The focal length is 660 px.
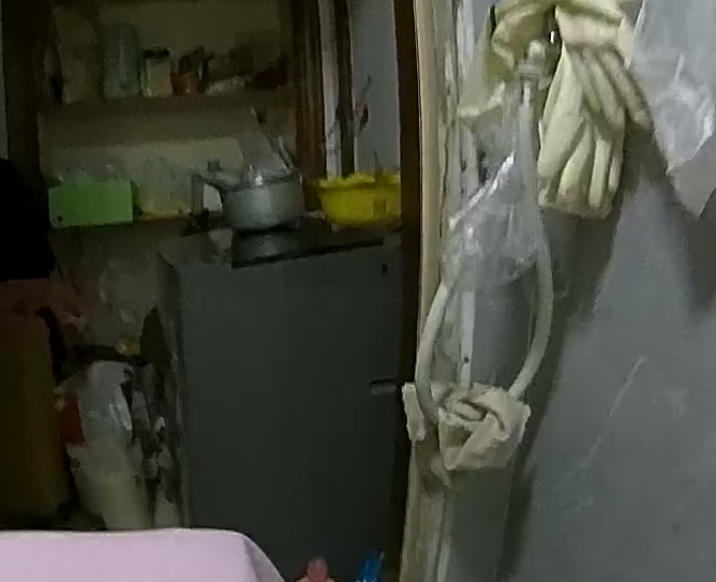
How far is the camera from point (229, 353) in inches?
46.51

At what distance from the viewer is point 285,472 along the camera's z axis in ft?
4.164

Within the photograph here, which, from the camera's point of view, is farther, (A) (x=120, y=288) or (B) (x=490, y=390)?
(A) (x=120, y=288)

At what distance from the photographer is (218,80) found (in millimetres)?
1994

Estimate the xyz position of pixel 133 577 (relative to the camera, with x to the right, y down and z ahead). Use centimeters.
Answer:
(-17.3, 22.4, 46.0)

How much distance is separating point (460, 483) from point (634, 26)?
59.0cm

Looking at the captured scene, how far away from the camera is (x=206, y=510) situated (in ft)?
4.030

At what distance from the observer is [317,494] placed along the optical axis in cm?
130.6

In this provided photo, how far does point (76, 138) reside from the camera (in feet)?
6.301

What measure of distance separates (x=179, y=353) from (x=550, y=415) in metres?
0.688

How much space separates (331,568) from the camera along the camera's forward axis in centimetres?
135.4

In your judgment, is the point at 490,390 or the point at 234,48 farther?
the point at 234,48

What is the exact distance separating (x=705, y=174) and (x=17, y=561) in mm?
658

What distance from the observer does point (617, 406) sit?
2.302 feet

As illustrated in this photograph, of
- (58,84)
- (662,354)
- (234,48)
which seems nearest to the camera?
(662,354)

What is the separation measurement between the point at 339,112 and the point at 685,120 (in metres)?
1.577

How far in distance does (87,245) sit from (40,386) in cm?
53.3

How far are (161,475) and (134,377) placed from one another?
0.297 meters

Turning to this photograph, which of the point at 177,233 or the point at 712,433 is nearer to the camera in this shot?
the point at 712,433

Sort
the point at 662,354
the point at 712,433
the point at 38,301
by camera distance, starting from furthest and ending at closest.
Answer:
the point at 38,301 → the point at 662,354 → the point at 712,433

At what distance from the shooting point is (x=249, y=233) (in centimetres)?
147.4

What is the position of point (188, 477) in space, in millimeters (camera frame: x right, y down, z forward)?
(-327, 362, 1214)

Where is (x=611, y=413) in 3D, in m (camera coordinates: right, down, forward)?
(0.298, 0.127, 0.715)
